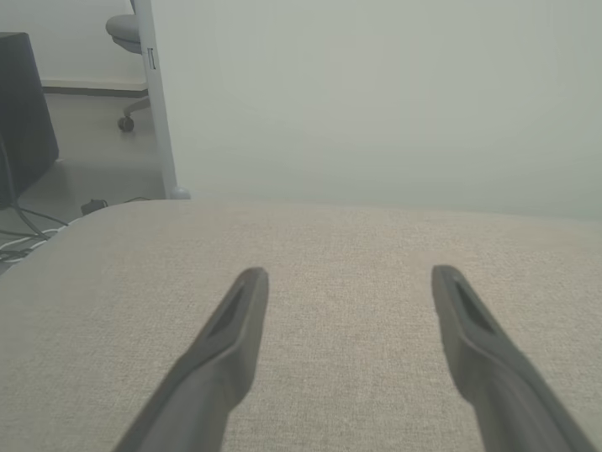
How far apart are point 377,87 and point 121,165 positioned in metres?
1.424

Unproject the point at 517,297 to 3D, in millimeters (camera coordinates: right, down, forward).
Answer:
(186, 61, 332)

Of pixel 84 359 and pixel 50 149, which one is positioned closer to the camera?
pixel 84 359

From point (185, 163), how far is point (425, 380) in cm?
73.1

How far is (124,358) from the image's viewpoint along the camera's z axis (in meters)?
0.296

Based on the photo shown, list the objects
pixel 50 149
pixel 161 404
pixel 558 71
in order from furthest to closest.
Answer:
1. pixel 50 149
2. pixel 558 71
3. pixel 161 404

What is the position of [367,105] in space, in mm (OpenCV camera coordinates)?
(122, -220, 761)

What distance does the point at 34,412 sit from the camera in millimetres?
263

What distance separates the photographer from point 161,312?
33.7cm

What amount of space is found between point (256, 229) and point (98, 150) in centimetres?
179.9

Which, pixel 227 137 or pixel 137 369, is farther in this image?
pixel 227 137

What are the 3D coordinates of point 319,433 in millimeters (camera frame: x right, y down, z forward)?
(11, 121, 235)

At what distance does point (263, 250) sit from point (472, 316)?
341 millimetres

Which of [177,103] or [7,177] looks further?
[7,177]

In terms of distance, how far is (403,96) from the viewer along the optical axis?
0.744 meters

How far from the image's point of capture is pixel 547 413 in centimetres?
5.8

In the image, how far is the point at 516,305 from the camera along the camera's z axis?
1.060 feet

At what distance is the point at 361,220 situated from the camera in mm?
487

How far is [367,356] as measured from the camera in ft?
0.927

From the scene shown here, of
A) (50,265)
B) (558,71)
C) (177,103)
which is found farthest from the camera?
(177,103)

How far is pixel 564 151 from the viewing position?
740mm

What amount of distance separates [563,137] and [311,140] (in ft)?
1.575

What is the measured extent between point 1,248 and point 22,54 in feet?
2.288
